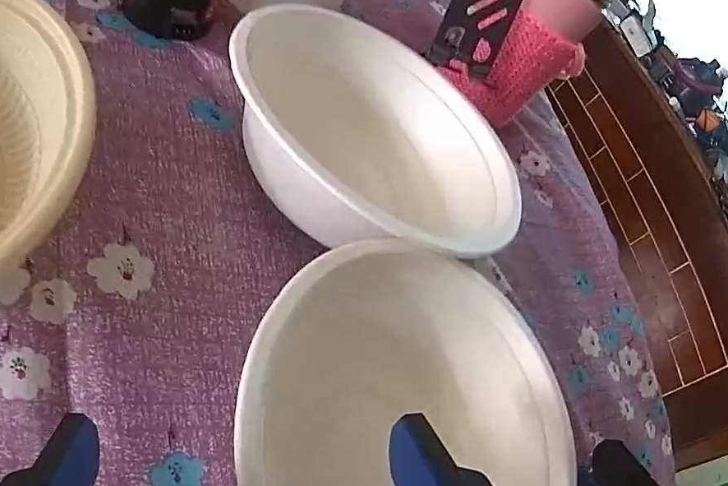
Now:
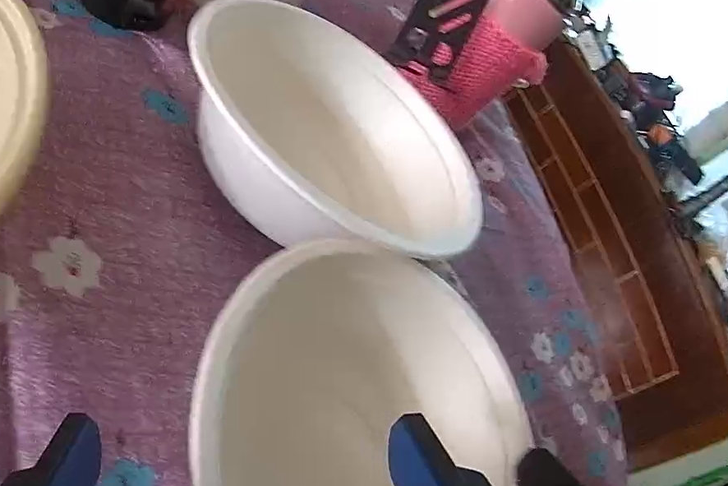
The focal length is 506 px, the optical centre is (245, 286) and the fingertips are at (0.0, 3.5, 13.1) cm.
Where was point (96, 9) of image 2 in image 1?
[139, 21]
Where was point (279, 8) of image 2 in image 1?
[316, 13]
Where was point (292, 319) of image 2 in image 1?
[334, 318]
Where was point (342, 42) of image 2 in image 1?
[380, 44]
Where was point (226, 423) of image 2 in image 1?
[269, 418]
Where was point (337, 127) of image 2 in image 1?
[379, 128]
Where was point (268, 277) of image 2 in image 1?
[309, 278]
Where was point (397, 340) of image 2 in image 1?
[439, 337]
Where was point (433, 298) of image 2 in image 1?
[473, 296]
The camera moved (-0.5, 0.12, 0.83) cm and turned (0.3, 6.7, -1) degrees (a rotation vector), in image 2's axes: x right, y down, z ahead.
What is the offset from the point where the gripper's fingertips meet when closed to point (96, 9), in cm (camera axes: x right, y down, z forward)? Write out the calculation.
In image 1: (139, 21)
Lens distortion: too large to triangulate
Estimated depth ≈ 23.4 cm
Right of the camera ≈ -8.0 cm
Down from the camera ≈ -14.9 cm
From the fingertips = (right, down, depth) − fingertips = (-8.0, -14.9, 23.4) − (0.0, 3.5, 13.1) = (-8.0, -18.4, 10.3) cm
Would the fingertips close on that exact spot? no
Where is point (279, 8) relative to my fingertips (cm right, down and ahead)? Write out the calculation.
In image 1: (316, 13)
Lens distortion: too large to triangulate
Estimated depth ≈ 21.7 cm
Right of the camera ≈ 1.7 cm
Down from the camera ≈ -13.4 cm
From the fingertips = (right, down, depth) − fingertips = (1.7, -13.4, 21.7) − (0.0, 3.5, 13.1) = (1.7, -16.9, 8.6) cm
Would the fingertips close on that exact spot? no
